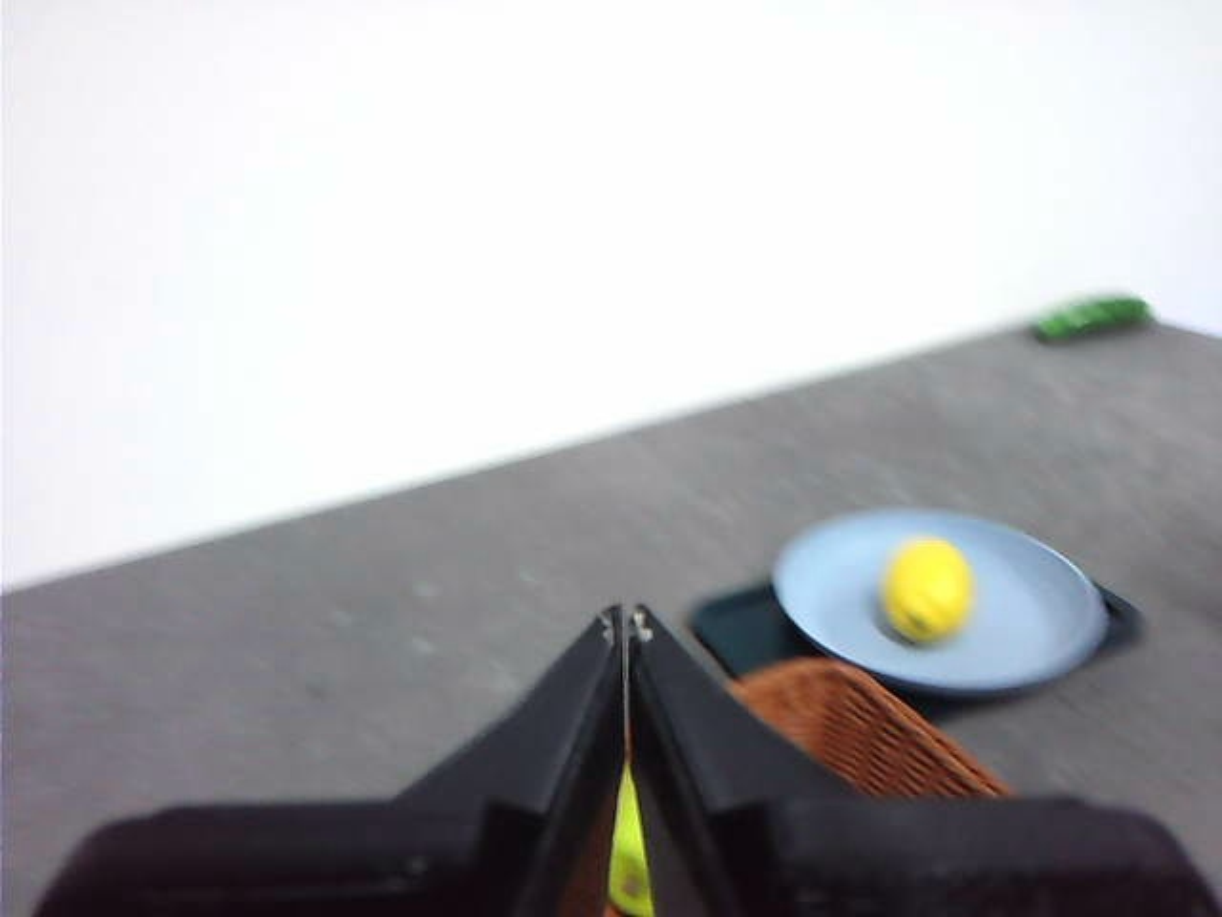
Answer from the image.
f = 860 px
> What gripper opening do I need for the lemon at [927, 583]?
0.055 m
